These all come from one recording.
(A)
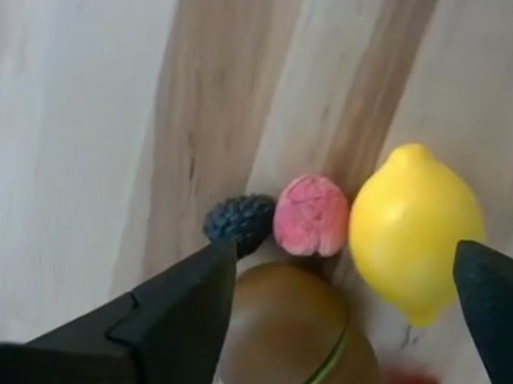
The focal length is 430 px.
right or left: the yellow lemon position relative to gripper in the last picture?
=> right
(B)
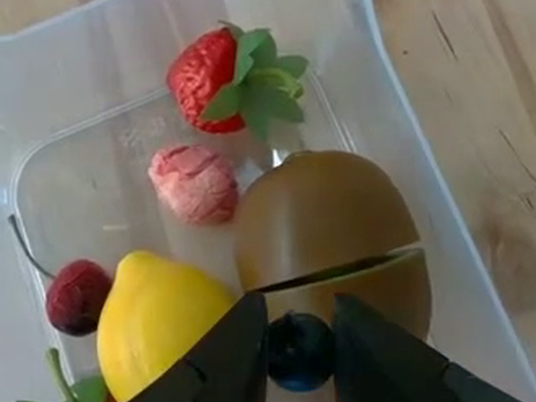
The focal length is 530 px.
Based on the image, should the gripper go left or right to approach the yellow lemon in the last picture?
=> left
